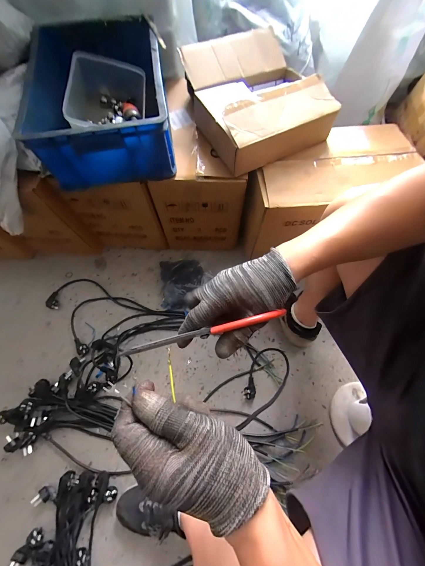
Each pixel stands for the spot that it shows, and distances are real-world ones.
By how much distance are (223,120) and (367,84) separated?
1.702 ft

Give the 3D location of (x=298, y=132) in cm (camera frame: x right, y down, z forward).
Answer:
(20.4, -35.7, 53.2)

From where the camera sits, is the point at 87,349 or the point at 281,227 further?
the point at 87,349

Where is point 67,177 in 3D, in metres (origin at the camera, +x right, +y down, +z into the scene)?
(-0.335, -0.244, 0.521)

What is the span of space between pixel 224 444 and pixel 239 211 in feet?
1.98

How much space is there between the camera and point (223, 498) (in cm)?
16.5

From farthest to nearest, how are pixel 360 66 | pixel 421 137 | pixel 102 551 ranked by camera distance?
pixel 421 137
pixel 360 66
pixel 102 551

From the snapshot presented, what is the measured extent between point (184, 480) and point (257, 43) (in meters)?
0.92

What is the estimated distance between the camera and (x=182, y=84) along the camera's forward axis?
668 millimetres

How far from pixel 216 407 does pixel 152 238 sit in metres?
0.60

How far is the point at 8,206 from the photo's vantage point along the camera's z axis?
1.828 ft

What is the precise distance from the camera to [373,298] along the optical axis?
0.39 metres

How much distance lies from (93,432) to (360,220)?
835 millimetres

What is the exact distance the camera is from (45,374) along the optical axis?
28.61 inches

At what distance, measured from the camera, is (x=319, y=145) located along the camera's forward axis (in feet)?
1.92

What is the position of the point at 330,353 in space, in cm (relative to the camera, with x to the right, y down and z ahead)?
(38.6, 23.0, 73.5)

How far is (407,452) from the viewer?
29.8 centimetres

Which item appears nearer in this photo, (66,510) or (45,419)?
(66,510)

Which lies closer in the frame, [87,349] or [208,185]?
[208,185]

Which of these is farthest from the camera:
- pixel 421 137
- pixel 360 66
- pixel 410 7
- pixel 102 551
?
pixel 421 137

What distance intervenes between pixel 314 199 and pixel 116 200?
526 millimetres

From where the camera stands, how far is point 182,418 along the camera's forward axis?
7.42 inches

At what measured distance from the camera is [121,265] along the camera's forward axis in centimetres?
87.8
